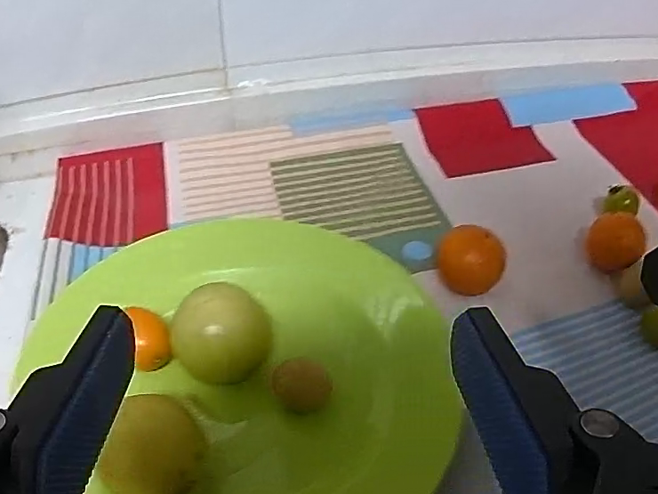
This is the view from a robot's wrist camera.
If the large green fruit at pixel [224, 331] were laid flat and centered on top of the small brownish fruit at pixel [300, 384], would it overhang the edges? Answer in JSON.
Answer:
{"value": "yes"}
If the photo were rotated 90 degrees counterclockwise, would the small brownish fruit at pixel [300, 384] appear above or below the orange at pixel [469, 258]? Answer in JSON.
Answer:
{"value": "below"}
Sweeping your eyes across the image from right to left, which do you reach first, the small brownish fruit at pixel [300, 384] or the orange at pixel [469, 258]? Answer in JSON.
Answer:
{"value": "the orange"}
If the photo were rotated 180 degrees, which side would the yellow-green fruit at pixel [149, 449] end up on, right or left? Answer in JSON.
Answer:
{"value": "right"}
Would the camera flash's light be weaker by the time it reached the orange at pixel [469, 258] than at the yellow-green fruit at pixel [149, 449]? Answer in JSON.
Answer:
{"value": "yes"}
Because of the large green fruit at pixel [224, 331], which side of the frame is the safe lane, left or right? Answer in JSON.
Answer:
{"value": "right"}
